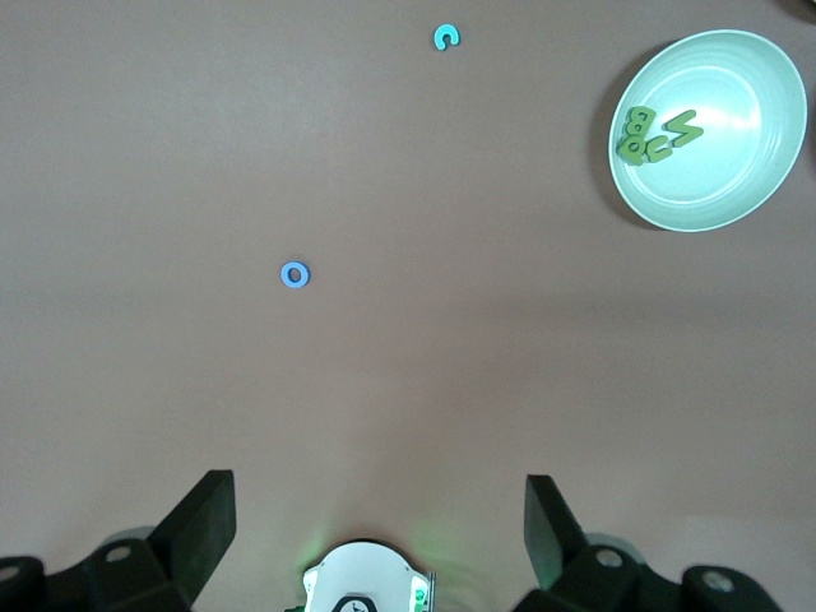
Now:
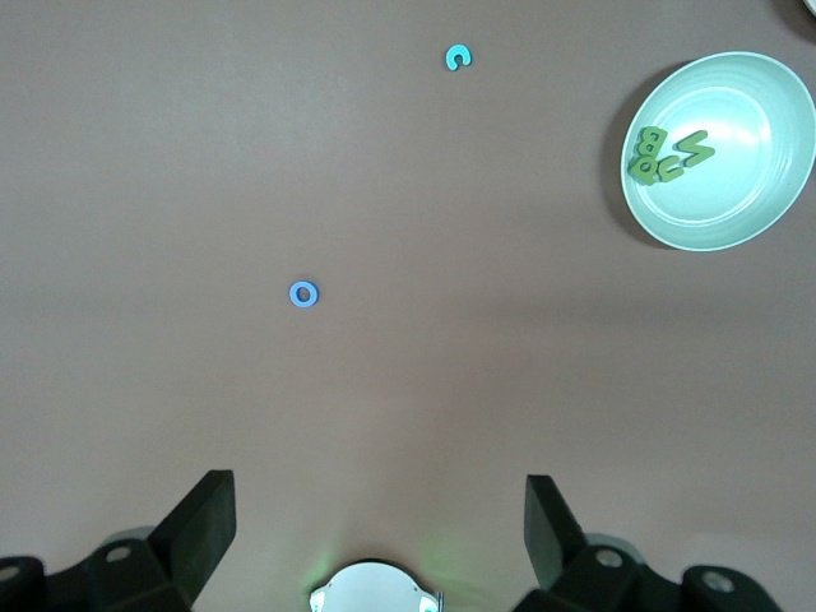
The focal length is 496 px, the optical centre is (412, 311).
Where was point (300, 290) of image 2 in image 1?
[291, 270]
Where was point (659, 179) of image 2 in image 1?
[648, 159]
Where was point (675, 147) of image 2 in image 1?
[663, 127]
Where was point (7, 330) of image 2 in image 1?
[4, 311]
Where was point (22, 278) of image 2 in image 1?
[18, 259]
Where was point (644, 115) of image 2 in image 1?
[632, 94]
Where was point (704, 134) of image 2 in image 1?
[692, 114]
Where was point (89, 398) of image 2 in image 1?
[85, 378]
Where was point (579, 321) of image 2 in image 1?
[569, 303]
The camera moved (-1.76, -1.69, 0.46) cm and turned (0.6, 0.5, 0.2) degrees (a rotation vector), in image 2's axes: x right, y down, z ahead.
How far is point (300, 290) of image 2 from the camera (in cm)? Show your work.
Same point in image 1: (291, 270)
Lens distortion: small
Without the rotation = (291, 270) rotated by (-0.6, -0.5, -0.2) degrees = (286, 276)
Disparity in x = 286 - 300 = -14 px
Pixels from centre = 286 - 412 = -126 px
Depth = (focal length * move right - pixels from centre * move ahead) / disparity = (496 * (-1.76) - (-126) * 0.46) / (-14) = (-872.96 - (-57.96)) / (-14) = -815 / (-14) = 58.2 cm
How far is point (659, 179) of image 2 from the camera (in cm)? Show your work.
Same point in image 1: (648, 159)
Lens distortion: small
Without the rotation = (648, 159) rotated by (-0.6, -0.5, -0.2) degrees = (641, 164)
Disparity in x = 641 - 659 = -18 px
Pixels from centre = 641 - 412 = 229 px
Depth = (focal length * move right - pixels from centre * move ahead) / disparity = (496 * (-1.76) - 229 * 0.46) / (-18) = (-872.96 - 105.34) / (-18) = -978.3 / (-18) = 54.3 cm
